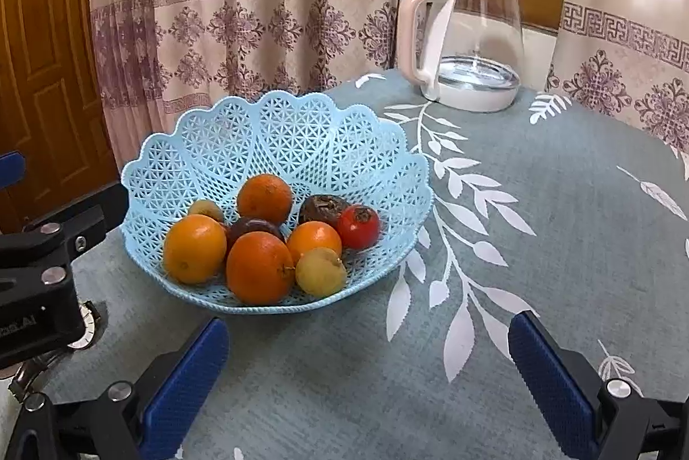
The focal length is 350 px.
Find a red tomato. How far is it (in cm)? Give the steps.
Location: (357, 227)
Opposite edges: (358, 205), (358, 249)
Size in the image = 249 - 205 = 44 px
Physical size ≈ 2.8 cm
Depth = focal length × physical size / size in the image = 350 × 2.8 / 44 = 22.3 cm
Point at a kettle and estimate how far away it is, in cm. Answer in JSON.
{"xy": [471, 65], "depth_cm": 46.3}
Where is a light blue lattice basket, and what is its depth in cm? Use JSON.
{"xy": [322, 147], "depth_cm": 30.0}
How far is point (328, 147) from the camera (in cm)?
30.1
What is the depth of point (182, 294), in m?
0.146
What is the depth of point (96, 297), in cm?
18.7
